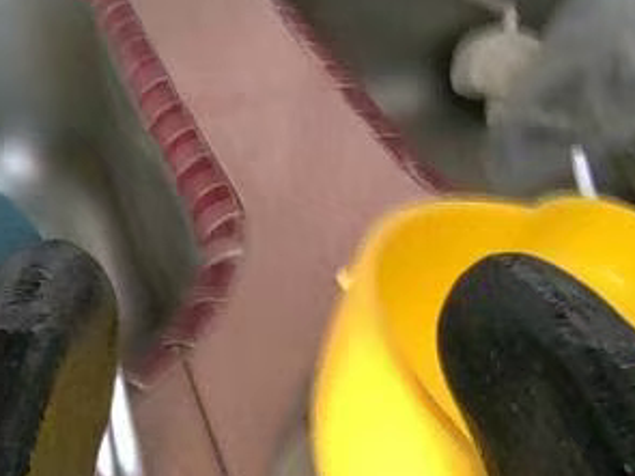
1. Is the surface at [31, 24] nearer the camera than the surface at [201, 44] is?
no
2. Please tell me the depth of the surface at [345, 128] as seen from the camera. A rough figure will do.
about 0.35 meters
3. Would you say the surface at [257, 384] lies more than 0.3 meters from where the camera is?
no
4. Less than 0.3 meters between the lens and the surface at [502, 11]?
no
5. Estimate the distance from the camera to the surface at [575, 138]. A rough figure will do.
about 0.55 meters
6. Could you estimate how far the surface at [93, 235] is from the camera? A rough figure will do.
about 0.50 meters
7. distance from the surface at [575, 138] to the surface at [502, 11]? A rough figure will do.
about 0.12 meters
